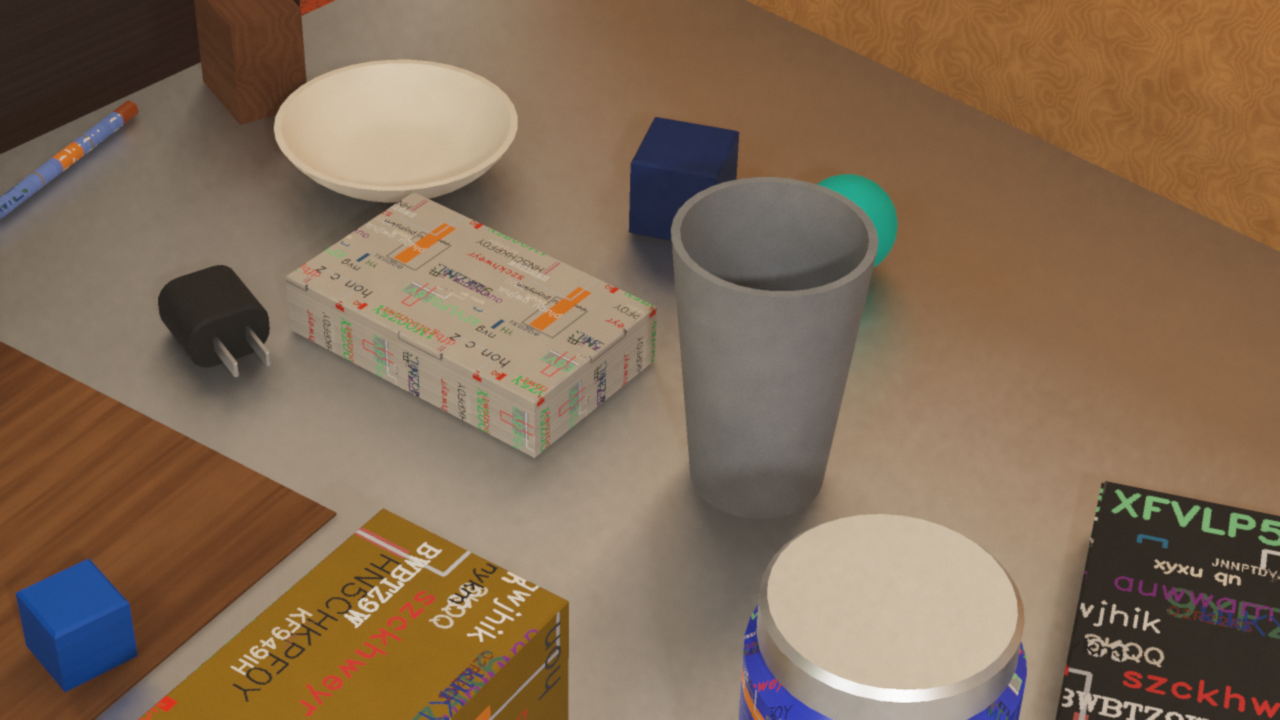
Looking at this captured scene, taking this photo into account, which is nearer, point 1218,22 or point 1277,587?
point 1277,587

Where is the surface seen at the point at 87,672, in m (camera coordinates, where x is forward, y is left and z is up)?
(0.716, 0.174, -0.098)

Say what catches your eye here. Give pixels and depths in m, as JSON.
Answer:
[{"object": "block", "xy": [77, 624], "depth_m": 0.704}, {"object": "charger", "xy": [215, 317], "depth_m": 0.834}]

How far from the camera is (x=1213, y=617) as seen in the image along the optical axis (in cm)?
72.3

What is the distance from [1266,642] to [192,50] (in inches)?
31.72

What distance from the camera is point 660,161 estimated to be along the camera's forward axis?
0.899 meters

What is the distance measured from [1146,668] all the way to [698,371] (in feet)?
0.567

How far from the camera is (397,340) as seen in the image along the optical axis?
826 mm

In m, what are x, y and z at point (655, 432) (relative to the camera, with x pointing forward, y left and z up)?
(0.824, -0.006, -0.026)

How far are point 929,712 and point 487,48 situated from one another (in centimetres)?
54.3

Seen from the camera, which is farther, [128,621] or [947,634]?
[128,621]

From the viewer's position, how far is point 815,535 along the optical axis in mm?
599

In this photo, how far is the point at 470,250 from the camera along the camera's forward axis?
2.833 feet

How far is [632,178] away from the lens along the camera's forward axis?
0.903 metres

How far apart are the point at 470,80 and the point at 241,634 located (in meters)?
0.390

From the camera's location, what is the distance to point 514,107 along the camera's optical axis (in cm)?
95.3

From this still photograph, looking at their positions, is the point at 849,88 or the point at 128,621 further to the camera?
the point at 849,88

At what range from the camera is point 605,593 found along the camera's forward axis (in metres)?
0.758
